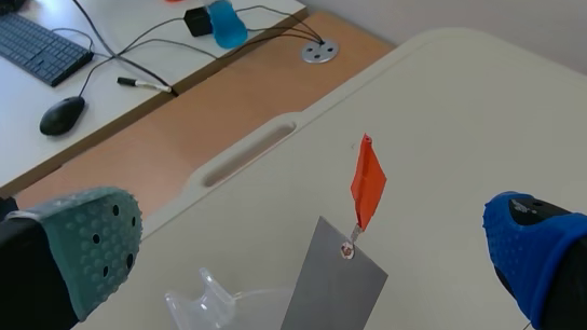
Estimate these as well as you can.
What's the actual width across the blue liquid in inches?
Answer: 2.4 inches.
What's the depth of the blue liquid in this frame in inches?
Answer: 33.9 inches.
